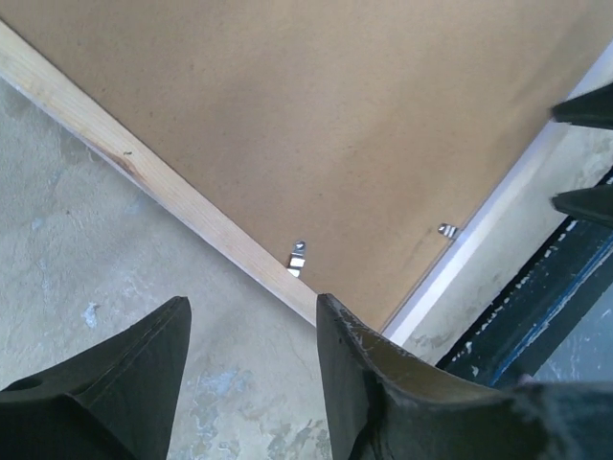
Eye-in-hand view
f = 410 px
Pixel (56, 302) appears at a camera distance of 183 mm.
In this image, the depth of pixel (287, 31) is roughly 200 mm.
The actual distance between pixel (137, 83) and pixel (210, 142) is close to 40 mm.
